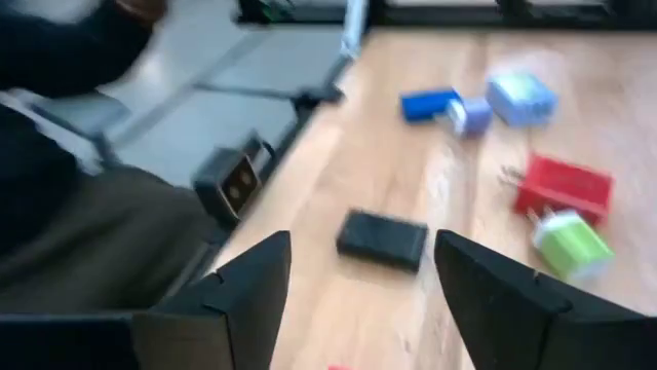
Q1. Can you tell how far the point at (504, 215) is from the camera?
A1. Approx. 259 mm.

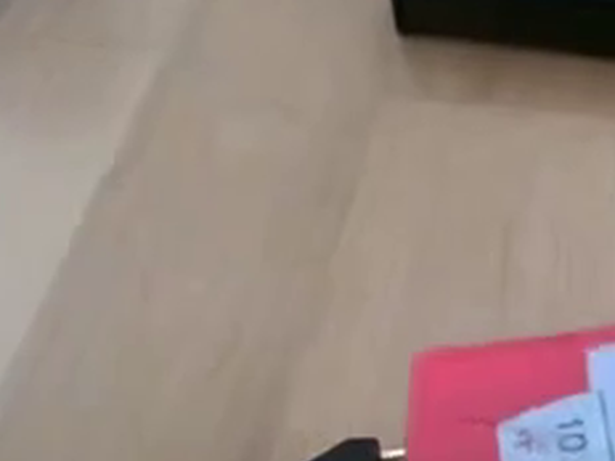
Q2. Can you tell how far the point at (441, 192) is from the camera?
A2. Approx. 155 mm.

